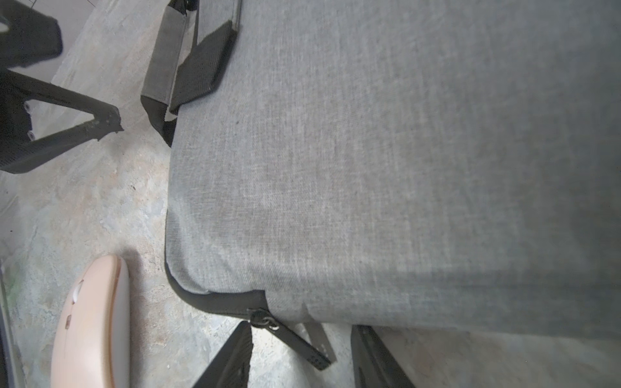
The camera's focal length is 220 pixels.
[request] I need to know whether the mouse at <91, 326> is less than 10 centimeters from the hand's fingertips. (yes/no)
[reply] No
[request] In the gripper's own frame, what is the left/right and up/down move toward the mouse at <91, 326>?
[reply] Left by 13.8 centimeters / down by 4.2 centimeters
